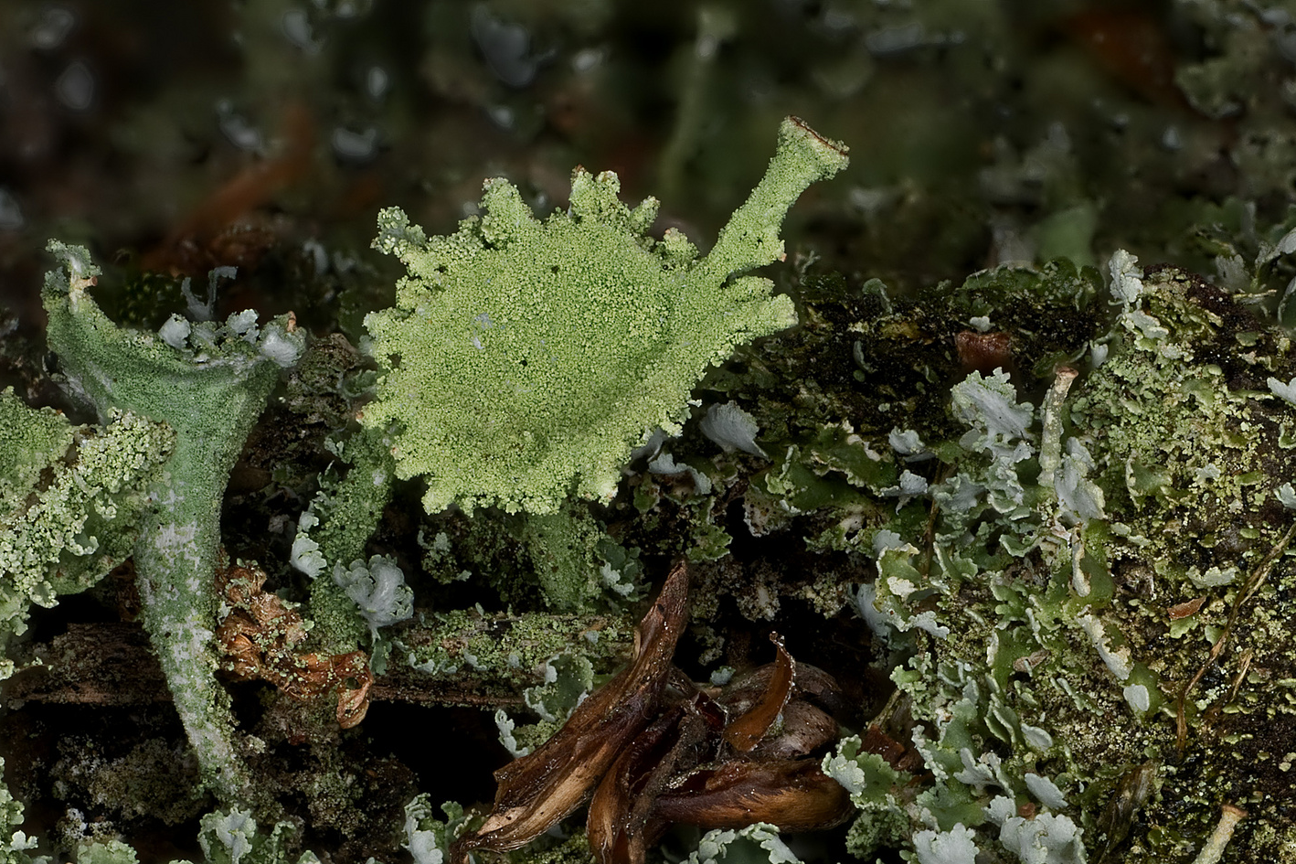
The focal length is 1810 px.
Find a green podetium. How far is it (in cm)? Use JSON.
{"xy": [187, 484], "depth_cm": 4.8}
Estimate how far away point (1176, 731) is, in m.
0.046
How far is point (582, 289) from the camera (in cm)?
4.5
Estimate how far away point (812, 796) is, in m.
0.048
